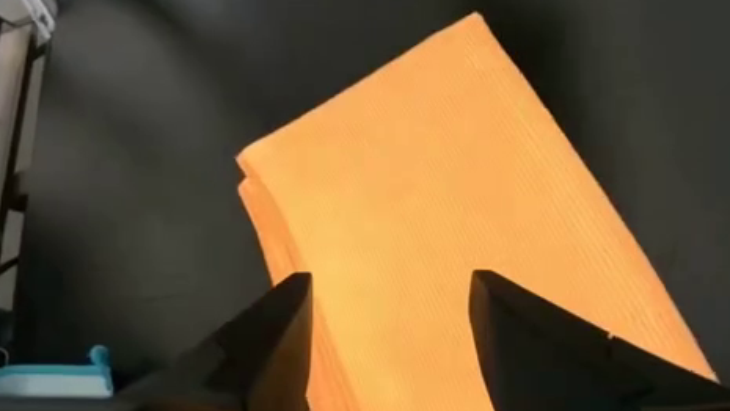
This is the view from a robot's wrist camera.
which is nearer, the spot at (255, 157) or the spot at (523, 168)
spot at (523, 168)

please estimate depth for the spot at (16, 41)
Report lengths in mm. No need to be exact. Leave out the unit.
2326

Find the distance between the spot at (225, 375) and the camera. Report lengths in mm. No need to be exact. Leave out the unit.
61

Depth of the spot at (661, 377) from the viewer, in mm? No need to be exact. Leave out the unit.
63

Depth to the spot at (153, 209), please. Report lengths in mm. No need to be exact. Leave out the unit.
330

